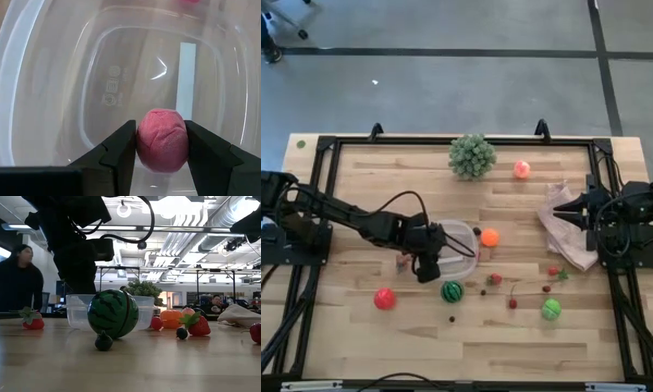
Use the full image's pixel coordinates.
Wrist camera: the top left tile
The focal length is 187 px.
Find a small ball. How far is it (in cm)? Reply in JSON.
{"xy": [161, 139], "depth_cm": 8.9}
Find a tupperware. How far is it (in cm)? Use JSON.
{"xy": [35, 67], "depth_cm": 14.4}
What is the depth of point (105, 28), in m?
0.151
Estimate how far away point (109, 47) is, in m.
0.149
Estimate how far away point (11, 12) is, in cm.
14.8
